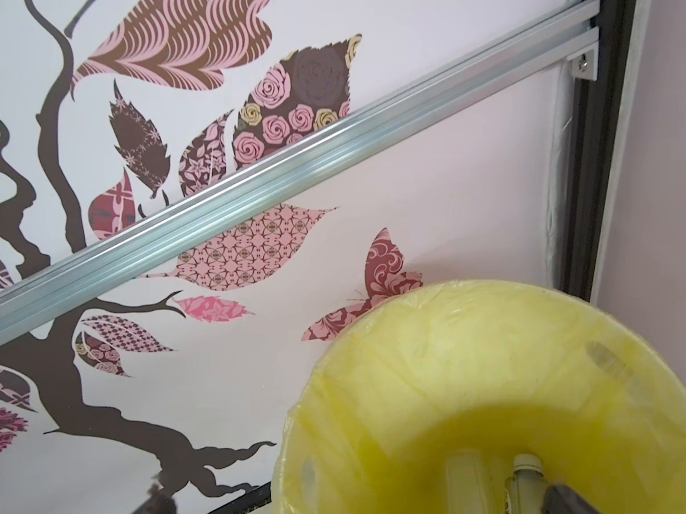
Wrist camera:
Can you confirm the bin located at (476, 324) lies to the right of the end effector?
yes
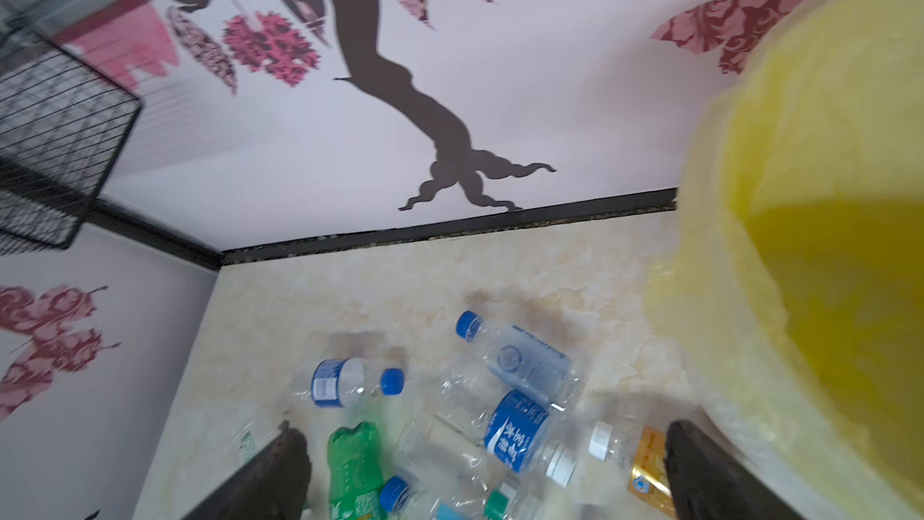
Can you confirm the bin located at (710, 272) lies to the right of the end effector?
yes
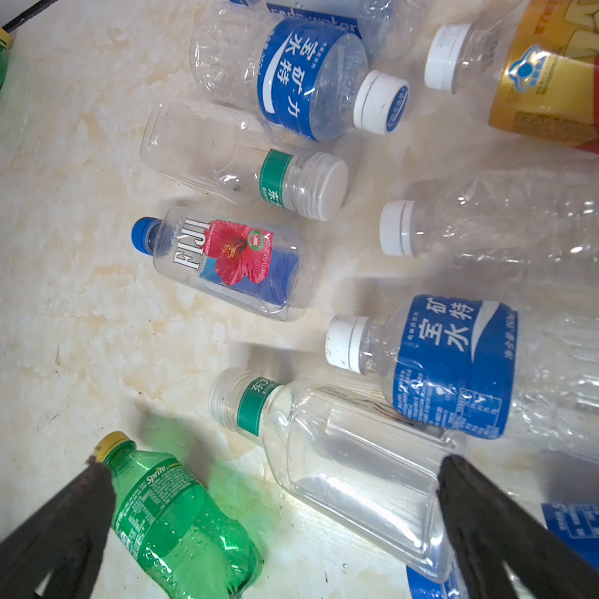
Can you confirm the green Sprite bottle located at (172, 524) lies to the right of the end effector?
no
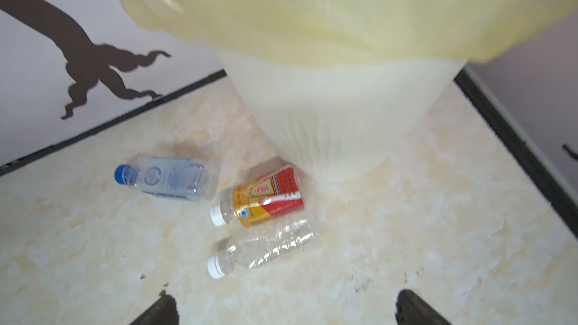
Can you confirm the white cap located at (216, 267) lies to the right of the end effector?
no
